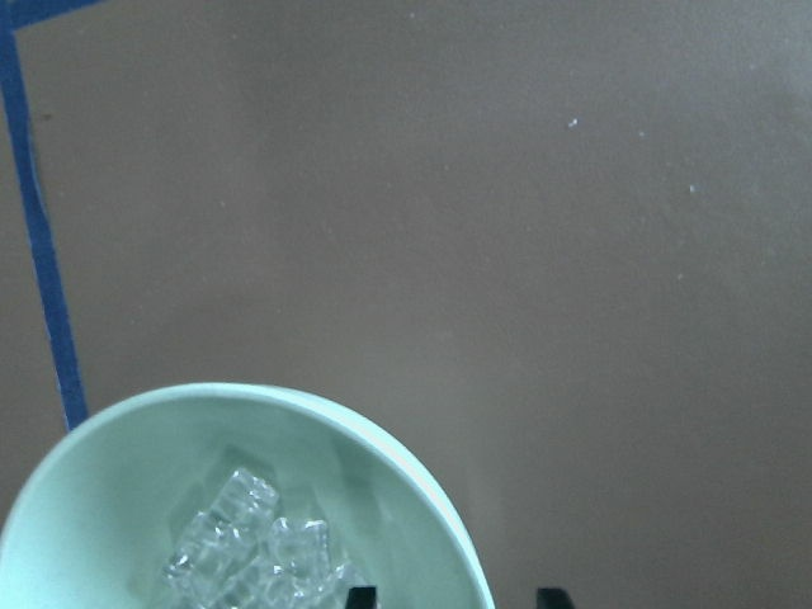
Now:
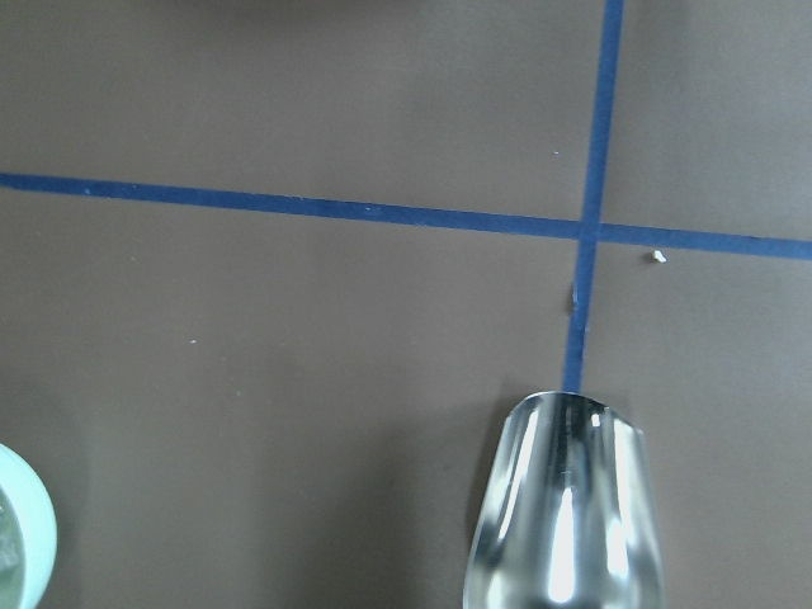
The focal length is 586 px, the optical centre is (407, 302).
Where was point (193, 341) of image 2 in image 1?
[567, 125]
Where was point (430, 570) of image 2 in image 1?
out of view
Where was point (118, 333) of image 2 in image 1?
[423, 158]
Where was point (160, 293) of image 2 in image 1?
[478, 61]
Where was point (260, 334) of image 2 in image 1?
[695, 65]
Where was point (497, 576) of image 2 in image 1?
out of view
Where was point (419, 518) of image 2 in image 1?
out of view
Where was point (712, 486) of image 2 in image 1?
out of view
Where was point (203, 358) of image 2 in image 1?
[596, 148]
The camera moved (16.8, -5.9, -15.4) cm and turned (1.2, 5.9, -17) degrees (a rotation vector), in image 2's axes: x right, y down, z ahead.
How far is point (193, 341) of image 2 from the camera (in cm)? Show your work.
Match in image 1: (567, 125)
Lens distortion: small
Corrected for the turn = (567, 125) rotated by (-1.2, -5.9, 17) degrees = (545, 187)
Parallax in x = 545 - 193 = 352 px
Pixels from centre = 545 - 407 = 138 px
Depth = (focal length * move right - pixels from centre * move ahead) / parallax = (586 * 16.8 - 138 * (-15.4)) / 352 = (9844.8 - (-2125.2)) / 352 = 11970 / 352 = 34.0 cm
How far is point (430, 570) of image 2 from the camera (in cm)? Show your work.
Match in image 1: out of view, so can't triangulate
Depth ~ 33.0 cm
